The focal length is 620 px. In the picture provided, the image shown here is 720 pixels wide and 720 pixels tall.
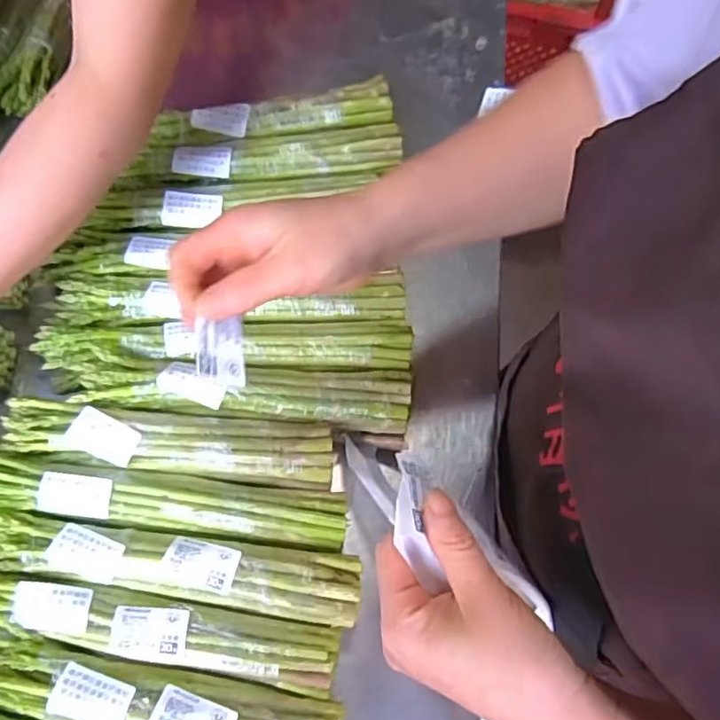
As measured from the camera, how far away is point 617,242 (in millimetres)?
270

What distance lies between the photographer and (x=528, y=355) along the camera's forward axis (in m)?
0.451

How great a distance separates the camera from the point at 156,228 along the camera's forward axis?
52.4 centimetres

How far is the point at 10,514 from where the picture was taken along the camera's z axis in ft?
1.334

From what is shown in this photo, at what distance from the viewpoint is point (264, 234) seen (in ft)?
1.066

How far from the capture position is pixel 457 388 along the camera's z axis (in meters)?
0.524

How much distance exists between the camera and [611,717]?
0.267 meters

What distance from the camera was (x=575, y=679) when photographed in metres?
0.275

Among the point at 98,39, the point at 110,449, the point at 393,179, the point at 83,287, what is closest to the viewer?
the point at 393,179

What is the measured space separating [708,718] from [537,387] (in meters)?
0.216

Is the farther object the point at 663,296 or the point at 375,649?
the point at 375,649

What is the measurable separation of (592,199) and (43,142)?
0.334 m

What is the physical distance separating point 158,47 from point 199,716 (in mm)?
428

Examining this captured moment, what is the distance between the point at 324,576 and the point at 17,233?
1.031ft

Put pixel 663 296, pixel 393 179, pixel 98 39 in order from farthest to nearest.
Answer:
pixel 98 39 > pixel 393 179 > pixel 663 296

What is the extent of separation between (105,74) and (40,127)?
0.055 metres

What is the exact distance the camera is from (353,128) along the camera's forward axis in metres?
0.578

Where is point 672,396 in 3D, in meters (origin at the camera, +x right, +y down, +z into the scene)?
(0.116, 0.015, 0.253)

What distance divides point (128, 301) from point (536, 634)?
0.376 m

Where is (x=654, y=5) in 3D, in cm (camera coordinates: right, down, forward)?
(13.0, -15.9, 31.4)

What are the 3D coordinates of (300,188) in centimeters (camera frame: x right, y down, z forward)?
(-5.5, -14.8, 54.6)

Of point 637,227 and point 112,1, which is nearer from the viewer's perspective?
point 637,227

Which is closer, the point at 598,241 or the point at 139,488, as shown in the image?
the point at 598,241
